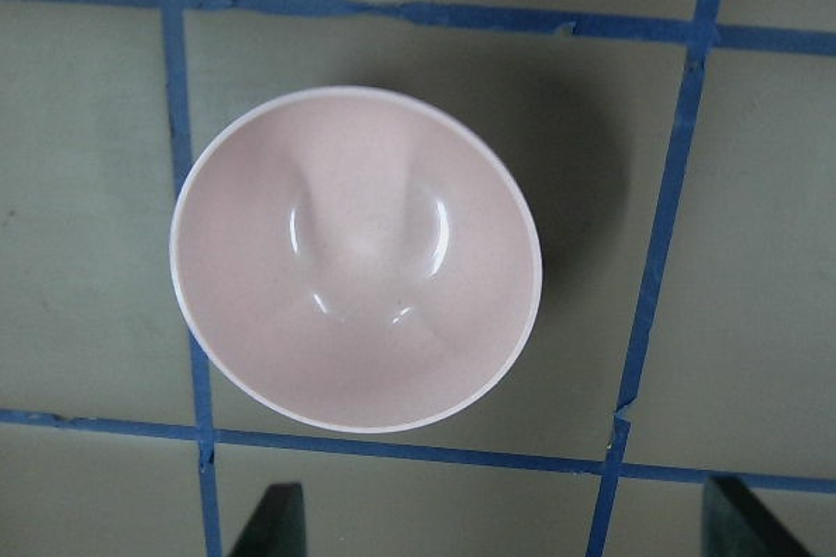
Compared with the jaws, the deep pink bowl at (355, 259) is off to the left.
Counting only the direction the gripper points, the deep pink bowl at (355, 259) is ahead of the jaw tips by 18 cm.
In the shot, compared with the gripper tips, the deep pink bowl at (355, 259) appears higher.
